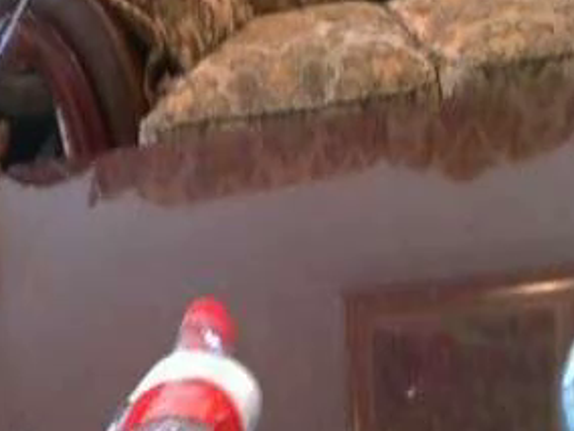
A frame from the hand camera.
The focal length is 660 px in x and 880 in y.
Q1. what depth is the point at column 211, row 112 at
(in cm) No need to be exact.
A1. Approx. 114 centimeters

Q2. Give me the range from the camera to the point at column 190, row 150. (in cm) No need to be exact.
A2. Approx. 72 centimeters

Q3. Tell me the distance from the camera to the point at column 247, row 7. (in cm) No need to be exact.
A3. Approx. 155 centimeters

Q4. What distance is the point at column 247, row 110 from the camera at, in cm? No need to be exact.
A4. Approx. 113 centimeters

Q5. Report the depth value at the point at column 106, row 88. (in cm) No need to be exact.
A5. Approx. 115 centimeters

Q6. Tell me how far into the scene the point at column 152, row 300 sits, measured from the camera. (in cm) No need to be exact.
A6. Approx. 45 centimeters

